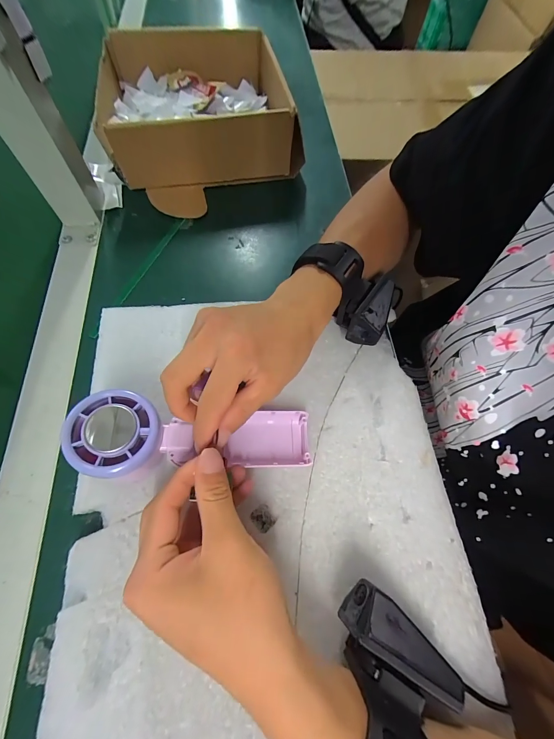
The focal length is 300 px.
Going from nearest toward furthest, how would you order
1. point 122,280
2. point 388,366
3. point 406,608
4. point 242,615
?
1. point 242,615
2. point 406,608
3. point 388,366
4. point 122,280

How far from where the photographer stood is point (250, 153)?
347mm

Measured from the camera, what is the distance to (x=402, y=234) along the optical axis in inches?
11.14

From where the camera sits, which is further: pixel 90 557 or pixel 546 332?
pixel 90 557

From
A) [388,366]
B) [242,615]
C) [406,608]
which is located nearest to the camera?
[242,615]

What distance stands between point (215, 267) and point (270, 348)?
6.83 inches

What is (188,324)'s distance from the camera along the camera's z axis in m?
0.283

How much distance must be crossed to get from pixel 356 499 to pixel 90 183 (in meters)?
0.422

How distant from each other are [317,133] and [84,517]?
21.22 inches

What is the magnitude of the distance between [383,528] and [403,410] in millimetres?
95

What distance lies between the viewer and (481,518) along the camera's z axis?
0.223m

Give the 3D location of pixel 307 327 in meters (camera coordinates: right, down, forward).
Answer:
(0.023, -0.031, 0.219)

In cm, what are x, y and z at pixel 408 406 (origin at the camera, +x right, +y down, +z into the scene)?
(11.5, 3.2, 26.3)

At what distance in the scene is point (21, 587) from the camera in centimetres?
20.8

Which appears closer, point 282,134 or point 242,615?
point 242,615

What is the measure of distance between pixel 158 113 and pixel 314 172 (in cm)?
20.4

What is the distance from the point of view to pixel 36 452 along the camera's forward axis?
0.241 metres

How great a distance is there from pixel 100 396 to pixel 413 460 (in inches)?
9.38

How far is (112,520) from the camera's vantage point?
216 millimetres

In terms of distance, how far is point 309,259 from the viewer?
0.836ft

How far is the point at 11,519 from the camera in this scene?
0.725ft

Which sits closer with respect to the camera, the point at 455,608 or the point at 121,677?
the point at 121,677

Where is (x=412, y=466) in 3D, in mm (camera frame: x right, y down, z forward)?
(109, 78, 242)
